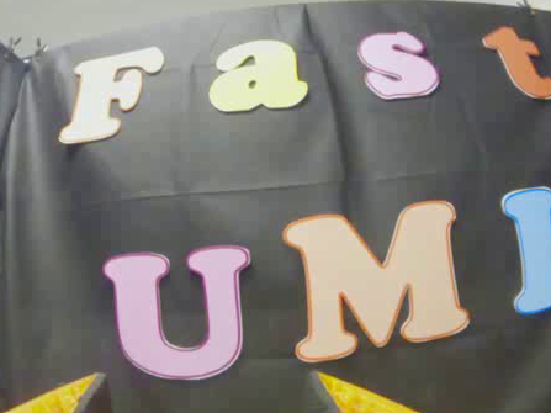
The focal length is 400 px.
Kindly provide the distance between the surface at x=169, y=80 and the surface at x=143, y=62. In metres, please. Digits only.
0.128
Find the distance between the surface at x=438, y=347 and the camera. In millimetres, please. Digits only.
752
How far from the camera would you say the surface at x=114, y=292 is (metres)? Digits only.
0.822
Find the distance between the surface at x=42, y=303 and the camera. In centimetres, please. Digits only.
81.1
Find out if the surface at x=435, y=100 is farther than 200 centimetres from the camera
No
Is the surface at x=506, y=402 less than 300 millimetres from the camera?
No
